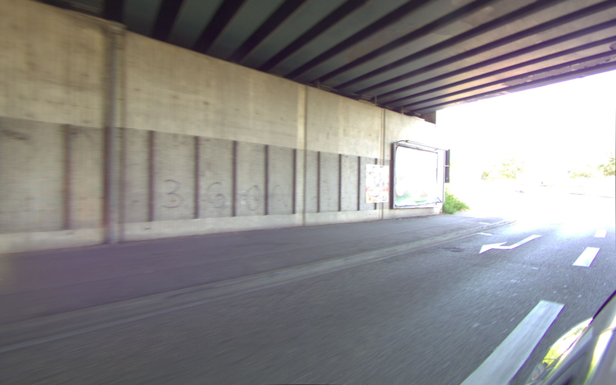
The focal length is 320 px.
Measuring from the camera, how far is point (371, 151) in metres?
12.6

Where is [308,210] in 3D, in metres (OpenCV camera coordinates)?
(0.16, 0.70, 10.48)

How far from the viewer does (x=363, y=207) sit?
12.3 meters

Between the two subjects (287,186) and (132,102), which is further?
(287,186)

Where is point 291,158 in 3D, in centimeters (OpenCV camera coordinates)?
(-39, -92, 998)

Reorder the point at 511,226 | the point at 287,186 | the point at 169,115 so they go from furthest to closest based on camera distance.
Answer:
the point at 511,226 → the point at 287,186 → the point at 169,115

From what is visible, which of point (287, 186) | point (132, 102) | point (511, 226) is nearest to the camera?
point (132, 102)

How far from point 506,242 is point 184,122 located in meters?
9.15

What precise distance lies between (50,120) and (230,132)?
12.5 ft

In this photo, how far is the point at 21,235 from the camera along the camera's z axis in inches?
232

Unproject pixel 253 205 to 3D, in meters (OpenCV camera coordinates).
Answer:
(-1.43, 0.47, 9.11)

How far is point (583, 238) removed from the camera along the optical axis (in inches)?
379

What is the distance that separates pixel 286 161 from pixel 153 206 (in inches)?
159

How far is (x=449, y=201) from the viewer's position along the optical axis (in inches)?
702

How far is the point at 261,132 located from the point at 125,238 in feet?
14.4

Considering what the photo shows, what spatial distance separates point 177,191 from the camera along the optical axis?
305 inches

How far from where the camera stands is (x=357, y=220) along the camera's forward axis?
12.1m

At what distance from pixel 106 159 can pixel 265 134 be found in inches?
163

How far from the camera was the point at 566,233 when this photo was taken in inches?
421

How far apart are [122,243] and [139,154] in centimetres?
190

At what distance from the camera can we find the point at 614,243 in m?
8.76

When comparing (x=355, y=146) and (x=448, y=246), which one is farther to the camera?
(x=355, y=146)

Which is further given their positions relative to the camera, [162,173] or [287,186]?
[287,186]
